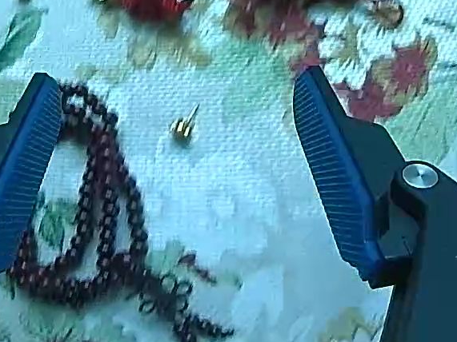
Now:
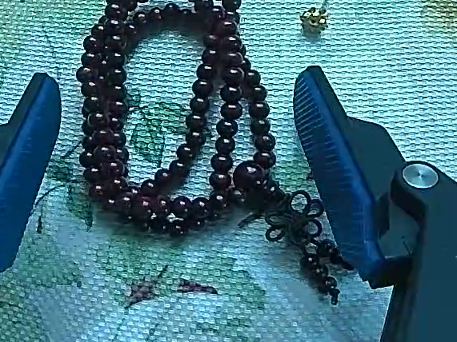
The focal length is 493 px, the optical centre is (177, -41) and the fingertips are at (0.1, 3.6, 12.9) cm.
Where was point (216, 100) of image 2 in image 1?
[99, 201]
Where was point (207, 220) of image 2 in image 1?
[98, 295]
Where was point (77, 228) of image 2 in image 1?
[4, 299]
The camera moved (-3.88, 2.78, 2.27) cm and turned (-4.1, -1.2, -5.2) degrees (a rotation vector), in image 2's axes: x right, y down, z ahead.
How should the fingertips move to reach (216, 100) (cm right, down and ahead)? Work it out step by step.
Same point in image 1: (99, 201)
Lens distortion: too large to triangulate
Estimated depth ≈ 13.0 cm
Right of the camera = (x - centre x) × depth / focal length = (216 - 177) × 13.0 / 493 = 1.0 cm
Down from the camera = (y - centre y) × depth / focal length = (100 - (-41)) × 13.0 / 493 = 3.7 cm
Offset = (right, down, depth) - fingertips = (1.0, 3.7, 13.0) - (0.1, 3.6, 12.9) = (0.9, 0.1, 0.1) cm
Between the fingers? yes
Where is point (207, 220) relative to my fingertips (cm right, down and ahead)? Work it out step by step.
Same point in image 1: (98, 295)
Lens distortion: too large to triangulate
Estimated depth ≈ 11.3 cm
Right of the camera ≈ 0.8 cm
Down from the camera ≈ 6.7 cm
Offset = (right, down, depth) - fingertips = (0.8, 6.7, 11.3) - (0.1, 3.6, 12.9) = (0.7, 3.1, -1.6) cm
Between the fingers? no
